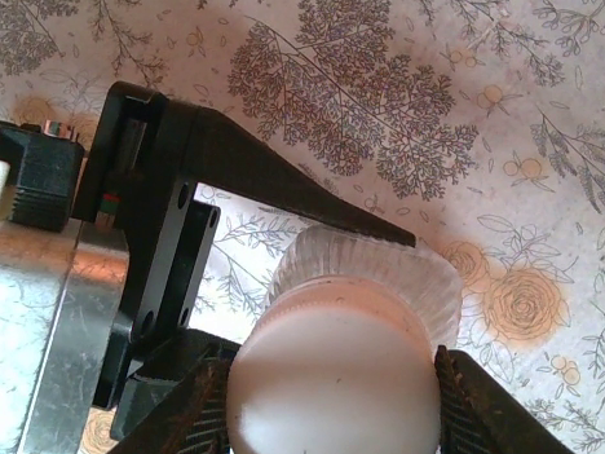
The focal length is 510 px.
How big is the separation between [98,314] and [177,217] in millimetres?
73

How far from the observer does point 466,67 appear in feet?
0.929

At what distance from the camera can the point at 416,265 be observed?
0.518 ft

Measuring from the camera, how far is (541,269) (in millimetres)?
280

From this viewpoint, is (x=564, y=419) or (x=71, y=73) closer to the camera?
(x=564, y=419)

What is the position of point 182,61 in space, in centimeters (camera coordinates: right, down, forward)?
(-7.3, -10.2, 30.8)

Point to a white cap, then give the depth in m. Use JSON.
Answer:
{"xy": [338, 395], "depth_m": 0.086}

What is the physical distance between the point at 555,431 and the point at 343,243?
210 mm

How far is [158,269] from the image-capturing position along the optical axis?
152mm

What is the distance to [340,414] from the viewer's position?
0.280 ft

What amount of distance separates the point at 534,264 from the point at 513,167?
0.056 meters

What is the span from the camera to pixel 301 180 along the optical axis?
15.1 cm

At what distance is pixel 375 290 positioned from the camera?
0.096 metres

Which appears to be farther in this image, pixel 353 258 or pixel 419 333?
pixel 353 258

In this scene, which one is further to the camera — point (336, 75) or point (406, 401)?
point (336, 75)

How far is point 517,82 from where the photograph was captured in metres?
0.279

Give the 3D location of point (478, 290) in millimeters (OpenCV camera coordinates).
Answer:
(101, 36, 285)

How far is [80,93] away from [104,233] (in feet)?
0.847
